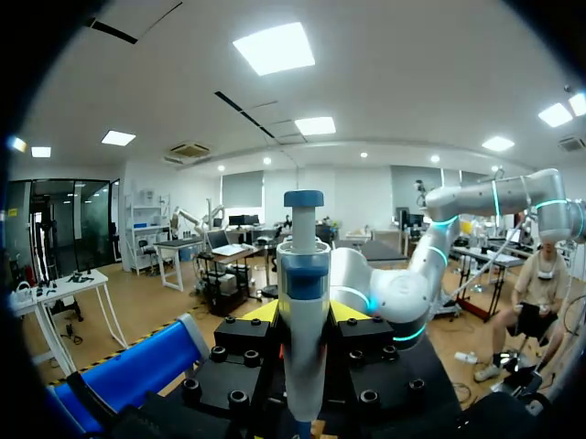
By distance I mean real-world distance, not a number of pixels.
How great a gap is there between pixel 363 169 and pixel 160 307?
5403 mm

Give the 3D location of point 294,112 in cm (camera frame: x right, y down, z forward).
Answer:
(-11.4, -168.2, 244.0)

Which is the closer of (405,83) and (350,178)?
(405,83)

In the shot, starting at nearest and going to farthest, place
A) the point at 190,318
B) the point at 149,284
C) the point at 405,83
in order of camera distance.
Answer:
the point at 190,318 → the point at 405,83 → the point at 149,284

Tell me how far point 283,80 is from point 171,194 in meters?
4.217

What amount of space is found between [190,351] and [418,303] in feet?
1.181

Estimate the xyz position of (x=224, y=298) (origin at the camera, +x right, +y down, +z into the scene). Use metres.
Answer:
(-1.057, 0.957, 2.390)

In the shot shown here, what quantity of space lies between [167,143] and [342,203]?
175.81 inches

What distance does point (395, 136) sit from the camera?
3.109 metres

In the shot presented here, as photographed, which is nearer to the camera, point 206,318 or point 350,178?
point 206,318

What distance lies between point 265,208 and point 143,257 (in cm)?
369.1

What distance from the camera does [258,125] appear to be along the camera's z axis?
282.4 cm

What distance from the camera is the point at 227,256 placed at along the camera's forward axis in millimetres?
1967

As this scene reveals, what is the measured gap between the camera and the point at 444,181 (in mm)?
4468

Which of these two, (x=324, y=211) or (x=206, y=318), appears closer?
(x=206, y=318)

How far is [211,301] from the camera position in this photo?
7.185ft

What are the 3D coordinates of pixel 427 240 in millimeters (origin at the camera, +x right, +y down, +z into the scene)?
(320, 32, 426)

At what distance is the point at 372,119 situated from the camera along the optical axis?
254.0 centimetres

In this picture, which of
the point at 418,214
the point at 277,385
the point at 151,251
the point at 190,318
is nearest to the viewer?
the point at 190,318

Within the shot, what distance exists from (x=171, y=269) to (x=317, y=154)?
4.180 m

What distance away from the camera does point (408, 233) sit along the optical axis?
429.9 cm

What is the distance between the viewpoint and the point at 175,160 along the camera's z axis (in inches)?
147.55

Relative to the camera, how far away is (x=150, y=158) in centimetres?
336.4
